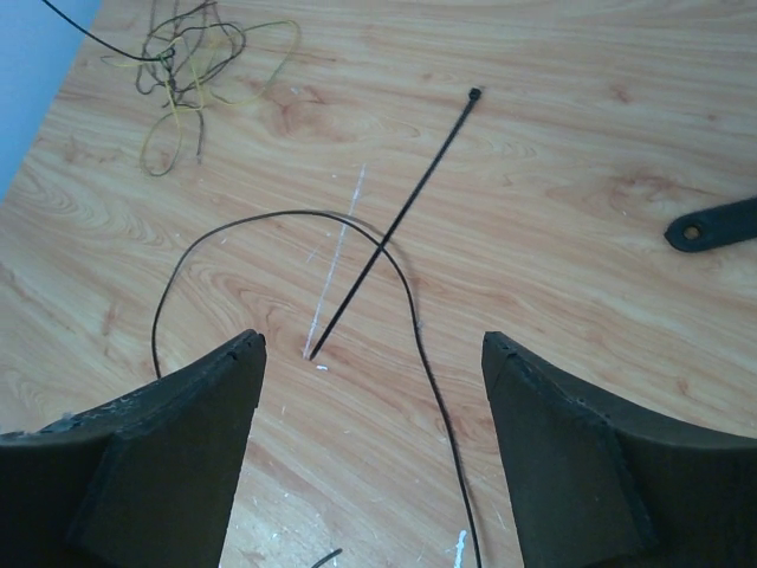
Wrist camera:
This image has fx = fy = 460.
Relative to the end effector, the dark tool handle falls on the right.
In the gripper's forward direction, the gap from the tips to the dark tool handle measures 12 cm.
